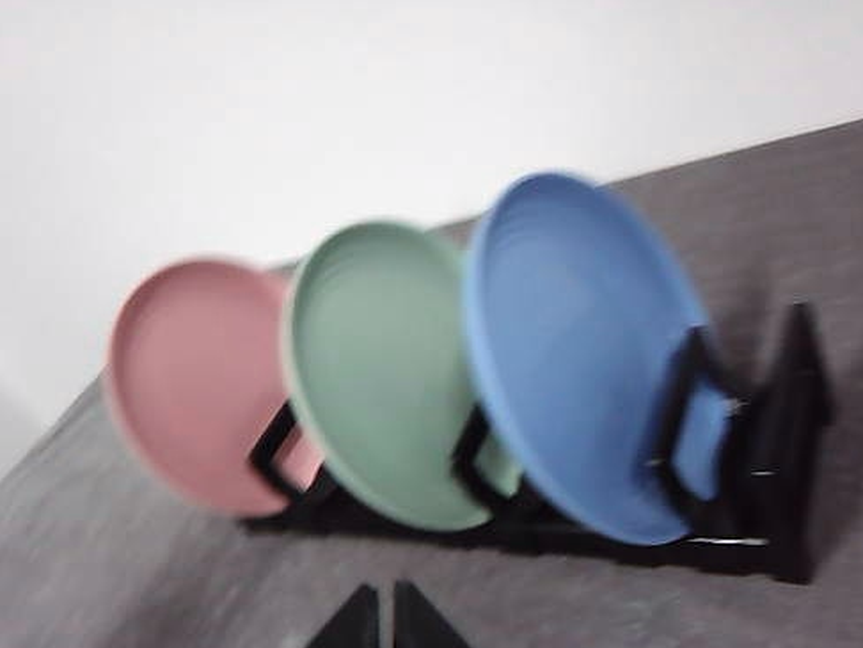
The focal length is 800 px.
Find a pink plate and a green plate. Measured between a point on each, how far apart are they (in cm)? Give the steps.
Pink plate: pixel (192, 377), depth ≈ 59.4 cm
Green plate: pixel (380, 395), depth ≈ 47.9 cm
Gap in the image plane ≈ 14.1 cm
Depth gap = 59.4 - 47.9 = 11.5 cm
Straight-line distance = √(gap in the image plane² + depth gap²) = √(14.1² + 11.5²) = 18.2 cm
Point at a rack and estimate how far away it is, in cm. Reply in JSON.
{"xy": [748, 531], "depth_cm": 39.0}
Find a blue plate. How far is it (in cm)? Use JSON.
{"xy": [583, 306], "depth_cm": 43.6}
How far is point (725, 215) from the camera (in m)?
0.633
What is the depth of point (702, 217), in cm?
64.6
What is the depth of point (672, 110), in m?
0.698
